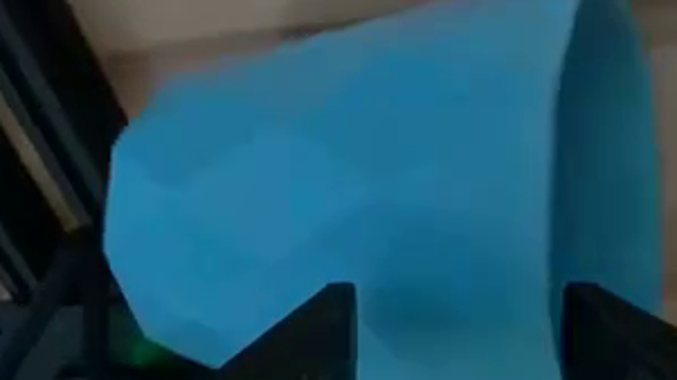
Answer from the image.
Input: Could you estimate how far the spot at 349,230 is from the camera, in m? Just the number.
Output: 0.119
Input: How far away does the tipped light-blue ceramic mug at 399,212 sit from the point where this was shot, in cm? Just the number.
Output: 11.2
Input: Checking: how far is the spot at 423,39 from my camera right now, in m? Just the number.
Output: 0.120
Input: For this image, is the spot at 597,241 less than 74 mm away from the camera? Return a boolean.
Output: false
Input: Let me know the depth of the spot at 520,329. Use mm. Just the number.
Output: 103
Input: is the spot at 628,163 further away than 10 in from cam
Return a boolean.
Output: false
